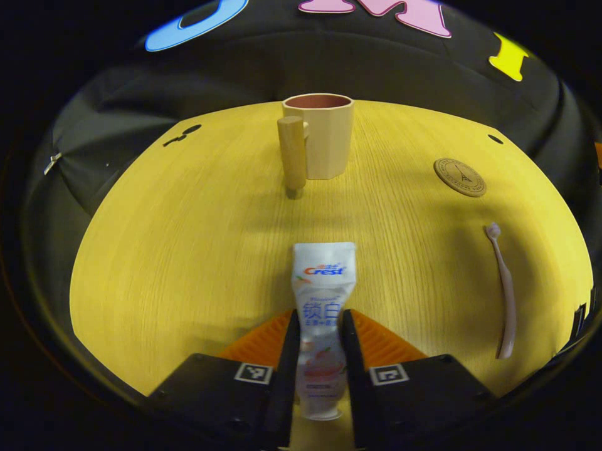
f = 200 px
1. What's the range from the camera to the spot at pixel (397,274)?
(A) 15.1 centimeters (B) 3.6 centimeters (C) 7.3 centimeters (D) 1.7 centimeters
A
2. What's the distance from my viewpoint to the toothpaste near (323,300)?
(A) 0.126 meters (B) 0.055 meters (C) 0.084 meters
A
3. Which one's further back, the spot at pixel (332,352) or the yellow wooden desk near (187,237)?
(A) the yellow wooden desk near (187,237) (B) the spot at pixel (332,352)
A
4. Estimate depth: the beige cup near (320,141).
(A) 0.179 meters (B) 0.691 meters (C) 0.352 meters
A
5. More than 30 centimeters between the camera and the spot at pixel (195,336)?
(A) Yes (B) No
B
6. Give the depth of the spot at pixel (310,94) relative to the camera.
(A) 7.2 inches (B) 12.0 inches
A
